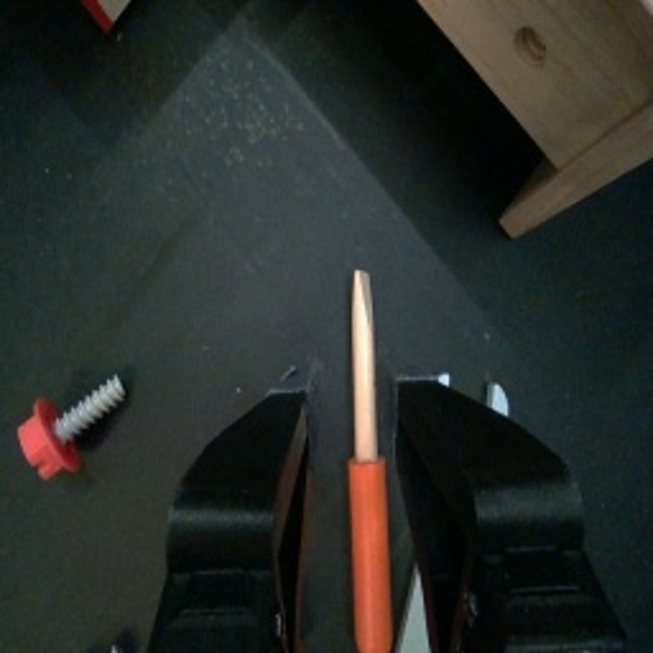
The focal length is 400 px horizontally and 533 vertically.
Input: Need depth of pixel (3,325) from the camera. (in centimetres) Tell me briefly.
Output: The distance between the lens and pixel (3,325) is 22.1 centimetres.
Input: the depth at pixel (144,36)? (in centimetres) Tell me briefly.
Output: Pixel (144,36) lies at roughly 23.5 centimetres from the camera.
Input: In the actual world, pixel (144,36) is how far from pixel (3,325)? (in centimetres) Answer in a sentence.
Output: The segment joining pixel (144,36) and pixel (3,325) has a length of 14.8 centimetres.
